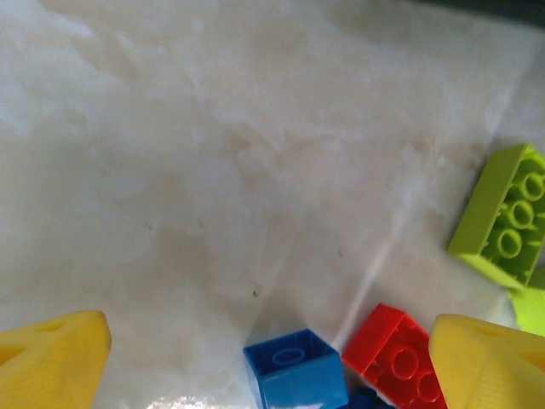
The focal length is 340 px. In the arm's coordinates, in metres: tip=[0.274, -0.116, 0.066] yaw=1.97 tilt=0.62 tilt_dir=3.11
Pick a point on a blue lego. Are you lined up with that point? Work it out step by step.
Blue lego: pixel (294, 368)
Where the gripper would land if lowered vertically: (234, 298)
Offset right in the picture ~ 0.017 m
Offset up in the picture ~ -0.022 m
Picture right, in the arm's axes = (cos(yaw), sin(yaw)) = (cos(1.97), sin(1.97)) = (-0.389, 0.921)
Picture up, in the arm's axes = (-sin(yaw), cos(yaw)) = (-0.921, -0.389)
Move = offset right * picture right + offset up * picture up = 0.017 * (-0.389, 0.921) + (-0.022) * (-0.921, -0.389) = (0.014, 0.024) m
Target = tip + move = (0.274, -0.116) + (0.014, 0.024) = (0.288, -0.092) m
Distance to move = sqrt(0.014**2 + 0.024**2) = 0.028 m
Lined up (within 0.02 m)? 0.028 >= 0.02, so no
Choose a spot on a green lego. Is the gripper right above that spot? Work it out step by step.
Green lego: pixel (498, 238)
Where the gripper would land if lowered vertically: (234, 298)
Offset right in the picture ~ 0.119 m
Offset up in the picture ~ 0.026 m
Picture right, in the arm's axes = (cos(yaw), sin(yaw)) = (cos(1.97), sin(1.97)) = (-0.389, 0.921)
Picture up, in the arm's axes = (-sin(yaw), cos(yaw)) = (-0.921, -0.389)
Move = offset right * picture right + offset up * picture up = 0.119 * (-0.389, 0.921) + 0.026 * (-0.921, -0.389) = (-0.070, 0.099) m
Target = tip + move = (0.274, -0.116) + (-0.070, 0.099) = (0.204, -0.017) m
Distance to move = sqrt((-0.070)**2 + 0.099**2) = 0.121 m
Lined up (within 0.02 m)? 0.121 >= 0.02, so no
